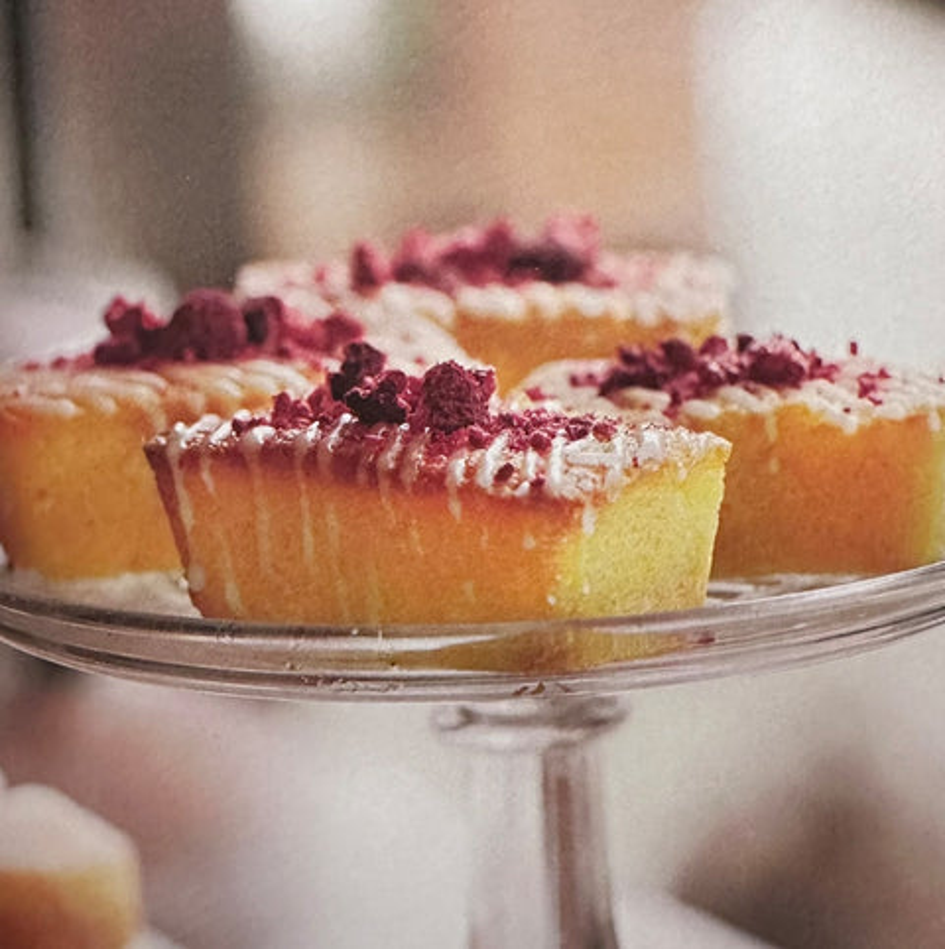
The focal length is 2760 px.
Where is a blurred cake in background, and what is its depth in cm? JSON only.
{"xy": [516, 290], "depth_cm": 57.0}
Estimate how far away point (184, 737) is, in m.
0.646
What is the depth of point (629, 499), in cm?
40.3
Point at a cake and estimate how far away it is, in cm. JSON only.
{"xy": [434, 505], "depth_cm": 40.3}
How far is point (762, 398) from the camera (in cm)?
45.3
